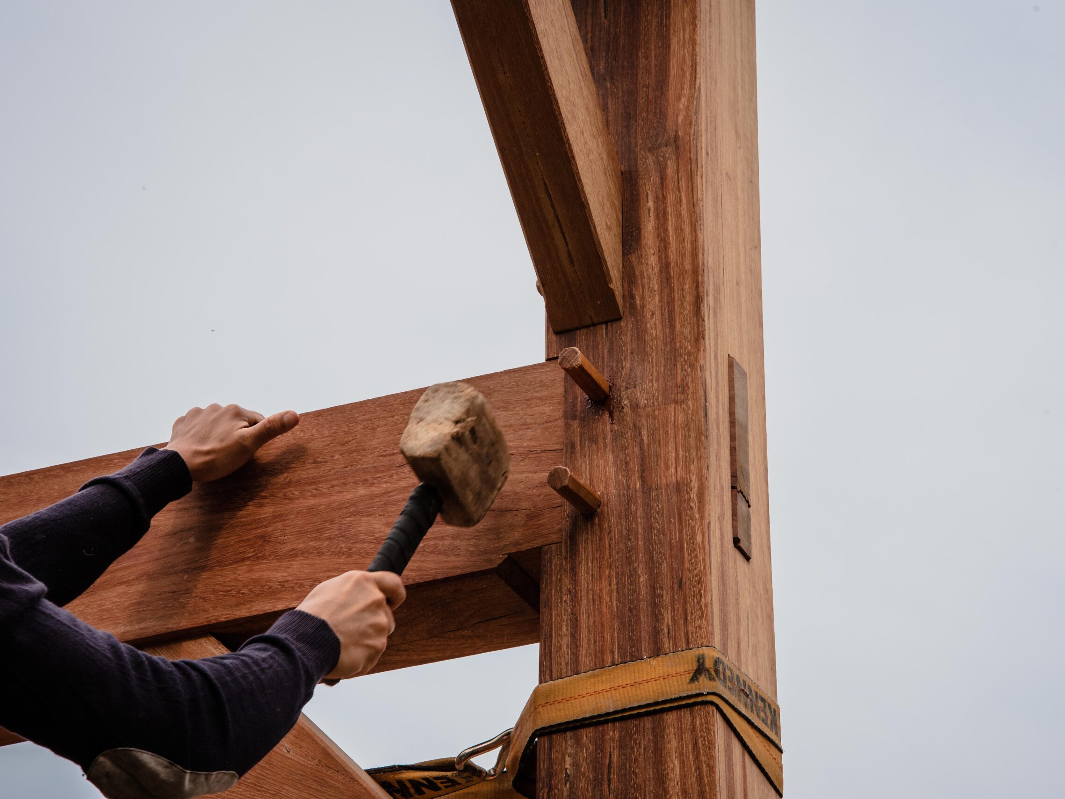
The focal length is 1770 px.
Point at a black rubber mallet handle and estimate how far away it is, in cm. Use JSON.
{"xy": [406, 534], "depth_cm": 145.9}
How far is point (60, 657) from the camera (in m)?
1.25
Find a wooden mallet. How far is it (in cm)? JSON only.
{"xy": [445, 469], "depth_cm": 145.9}
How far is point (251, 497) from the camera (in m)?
1.74
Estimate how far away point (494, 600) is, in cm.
168.1
